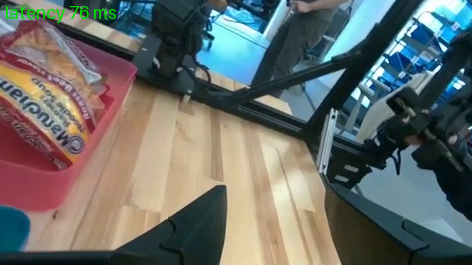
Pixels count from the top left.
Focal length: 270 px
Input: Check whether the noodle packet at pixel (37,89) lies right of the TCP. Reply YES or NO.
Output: NO
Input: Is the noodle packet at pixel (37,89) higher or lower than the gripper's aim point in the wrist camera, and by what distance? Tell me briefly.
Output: A correction of 21 millimetres up.
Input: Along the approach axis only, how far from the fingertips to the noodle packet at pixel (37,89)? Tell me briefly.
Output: Approximately 175 millimetres.
